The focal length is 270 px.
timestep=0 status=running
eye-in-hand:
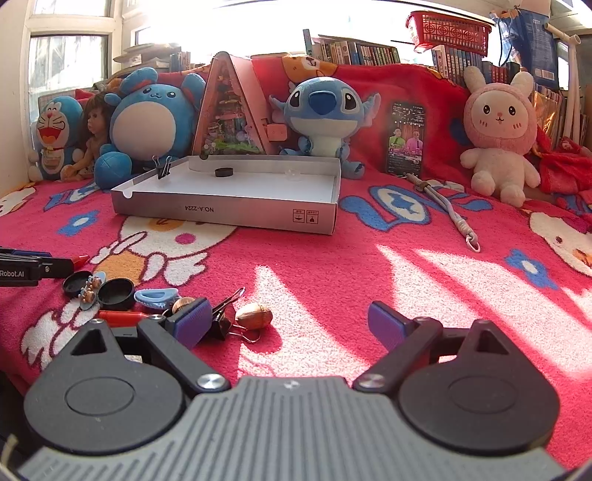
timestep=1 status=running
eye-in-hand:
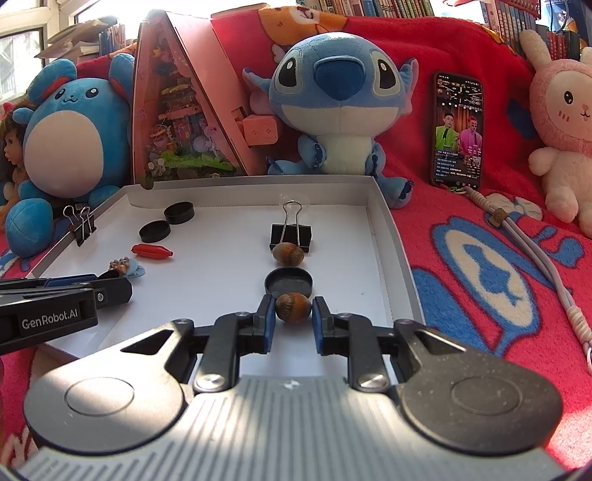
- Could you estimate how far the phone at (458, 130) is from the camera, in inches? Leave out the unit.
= 12.0
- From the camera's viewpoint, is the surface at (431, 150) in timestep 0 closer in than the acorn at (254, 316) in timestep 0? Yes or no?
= No.
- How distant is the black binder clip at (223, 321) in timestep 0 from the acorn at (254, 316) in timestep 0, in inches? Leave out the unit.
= 0.8
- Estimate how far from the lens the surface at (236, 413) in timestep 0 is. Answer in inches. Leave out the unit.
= 1.8
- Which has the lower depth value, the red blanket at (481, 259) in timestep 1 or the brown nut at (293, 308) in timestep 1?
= brown nut
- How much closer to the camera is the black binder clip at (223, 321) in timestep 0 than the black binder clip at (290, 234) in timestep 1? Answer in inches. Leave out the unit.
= 2.3
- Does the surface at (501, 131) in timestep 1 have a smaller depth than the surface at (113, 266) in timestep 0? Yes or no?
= No.
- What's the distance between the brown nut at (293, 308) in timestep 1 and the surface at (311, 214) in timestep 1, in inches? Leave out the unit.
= 5.0
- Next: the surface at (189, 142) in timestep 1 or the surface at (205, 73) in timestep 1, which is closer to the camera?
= surface at (205, 73) in timestep 1
